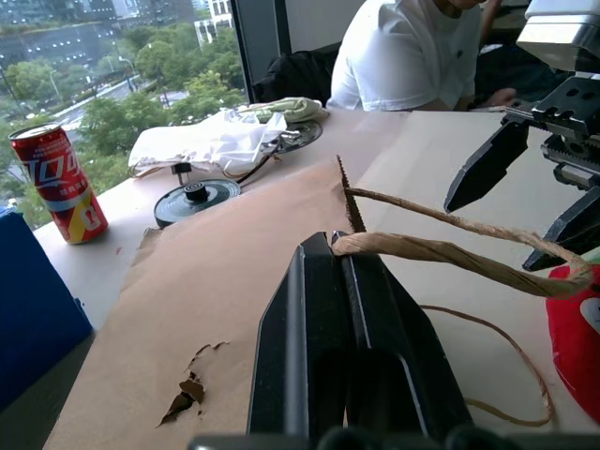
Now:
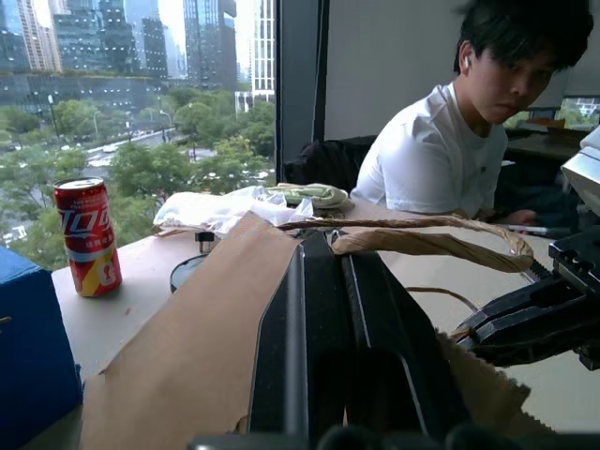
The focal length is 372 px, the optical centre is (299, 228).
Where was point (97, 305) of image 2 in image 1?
[87, 249]
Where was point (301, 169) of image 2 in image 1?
[270, 86]
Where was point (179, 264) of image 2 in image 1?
[161, 198]
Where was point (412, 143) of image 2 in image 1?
[380, 37]
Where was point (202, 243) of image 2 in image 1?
[180, 175]
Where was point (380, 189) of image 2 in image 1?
[355, 95]
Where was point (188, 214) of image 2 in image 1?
[161, 148]
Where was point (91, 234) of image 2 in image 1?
[62, 181]
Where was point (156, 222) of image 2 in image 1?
[130, 164]
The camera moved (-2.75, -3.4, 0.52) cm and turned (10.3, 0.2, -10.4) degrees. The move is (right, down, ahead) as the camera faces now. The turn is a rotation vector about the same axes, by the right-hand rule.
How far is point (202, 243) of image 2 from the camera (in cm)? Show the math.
Same point in image 1: (180, 175)
Lens distortion: small
With the camera's turn undone = (180, 175) rotated by (-10.3, -0.2, 10.4) degrees = (186, 221)
Parallax in y = 221 - 243 = -22 px
Pixels from centre = 221 - 228 = -7 px
Depth = (focal length × move down - pixels from centre × move ahead) / parallax = (372 × (-3.4) - (-7) × 0.52) / (-22) = (-1264.8 - (-3.64)) / (-22) = -1261.16 / (-22) = 57.3 cm
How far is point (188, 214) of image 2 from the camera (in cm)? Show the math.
Same point in image 1: (161, 148)
Lens distortion: small
With the camera's turn undone = (161, 148) rotated by (-10.3, -0.2, 10.4) degrees = (174, 193)
Parallax in y = 193 - 214 = -21 px
Pixels from centre = 193 - 228 = -35 px
Depth = (focal length × move down - pixels from centre × move ahead) / parallax = (372 × (-3.4) - (-35) × 0.52) / (-21) = (-1264.8 - (-18.2)) / (-21) = -1246.6 / (-21) = 59.4 cm
